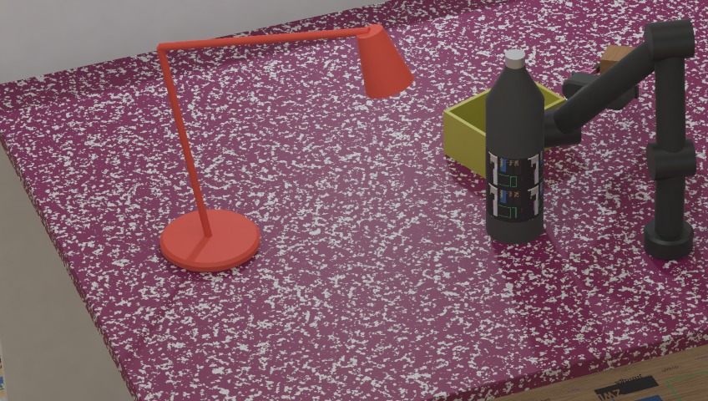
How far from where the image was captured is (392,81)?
436.7cm

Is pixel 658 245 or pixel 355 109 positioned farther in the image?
pixel 355 109

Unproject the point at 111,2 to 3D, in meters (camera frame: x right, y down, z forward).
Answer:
(-0.401, -0.327, 5.080)

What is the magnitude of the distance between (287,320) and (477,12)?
92.7 centimetres

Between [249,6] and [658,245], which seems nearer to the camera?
[658,245]

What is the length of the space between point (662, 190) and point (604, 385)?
1.06m

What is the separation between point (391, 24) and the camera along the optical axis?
5.21 m

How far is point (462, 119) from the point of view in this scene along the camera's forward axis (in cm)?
481.1

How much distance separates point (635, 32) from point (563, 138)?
0.57 meters

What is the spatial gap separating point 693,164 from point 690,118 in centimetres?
41.9

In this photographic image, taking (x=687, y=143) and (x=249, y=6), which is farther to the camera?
(x=249, y=6)

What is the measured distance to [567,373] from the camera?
4422mm

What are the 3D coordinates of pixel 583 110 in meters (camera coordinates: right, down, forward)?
(0.344, -0.135, 4.604)

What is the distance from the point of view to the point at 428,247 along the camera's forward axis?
466.3 cm

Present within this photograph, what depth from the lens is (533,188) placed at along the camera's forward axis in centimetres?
461.7

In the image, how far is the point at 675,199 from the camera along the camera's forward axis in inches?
179.96

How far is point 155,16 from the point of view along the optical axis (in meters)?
5.12

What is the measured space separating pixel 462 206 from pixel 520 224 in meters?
0.14

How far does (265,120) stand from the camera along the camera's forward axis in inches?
195.73

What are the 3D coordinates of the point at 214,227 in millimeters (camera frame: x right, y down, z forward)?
(-212, 41, 4691)

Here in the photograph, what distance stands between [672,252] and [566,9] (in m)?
0.76
